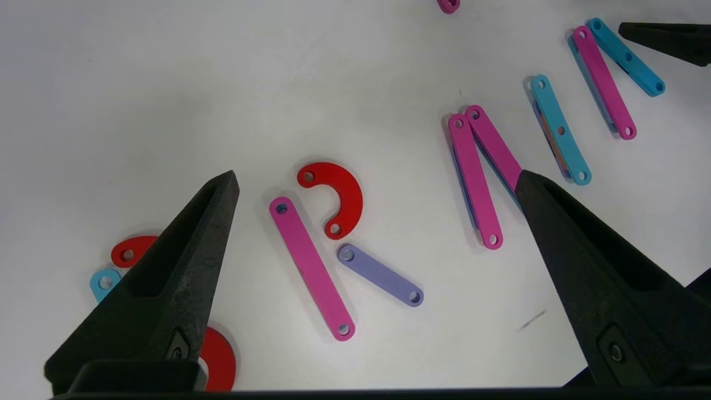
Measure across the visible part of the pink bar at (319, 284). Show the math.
Actual size: about 13.1 cm
Edges: (275, 198), (347, 338)
Size in pixels = sqrt((347 - 275)^2 + (338 - 198)^2) = 157 px
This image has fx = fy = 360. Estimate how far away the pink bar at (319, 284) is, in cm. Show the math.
Depth = focal length * actual size / size in pixels = 360 * 13.1 / 157 = 30.0 cm
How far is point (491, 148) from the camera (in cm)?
33.7
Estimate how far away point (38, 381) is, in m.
0.257
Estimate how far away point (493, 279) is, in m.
0.340
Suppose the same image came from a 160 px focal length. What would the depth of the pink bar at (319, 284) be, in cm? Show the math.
Depth = focal length * actual size / size in pixels = 160 * 13.1 / 157 = 13.4 cm
